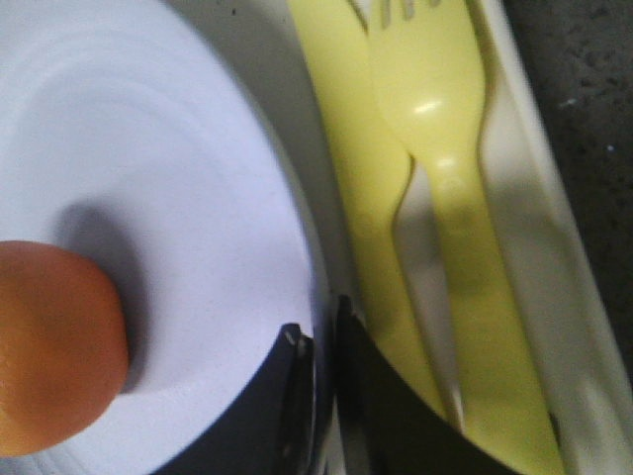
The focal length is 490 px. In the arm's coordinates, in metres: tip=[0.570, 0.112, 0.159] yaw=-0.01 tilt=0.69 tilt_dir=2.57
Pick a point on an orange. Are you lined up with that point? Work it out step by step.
Orange: pixel (49, 347)
Going straight down, the gripper lands at: (325, 359)
Error right in the picture ≈ -0.081 m
Error up in the picture ≈ -0.003 m
Picture right, in the arm's axes = (cos(yaw), sin(yaw)) = (cos(-0.01), sin(-0.01)) = (1.000, -0.010)
Picture up, in the arm's axes = (-sin(yaw), cos(yaw)) = (0.010, 1.000)
Move = error right × picture right + error up × picture up = -0.081 × (1.000, -0.010) + (-0.003) × (0.010, 1.000) = (-0.081, -0.002) m
Target = tip + move = (0.570, 0.112) + (-0.081, -0.002) = (0.489, 0.110) m
Distance to move = √((-0.081)² + (-0.002)²) = 0.081 m
Lined up (within 0.02 m)? 0.081 ≥ 0.02, so no
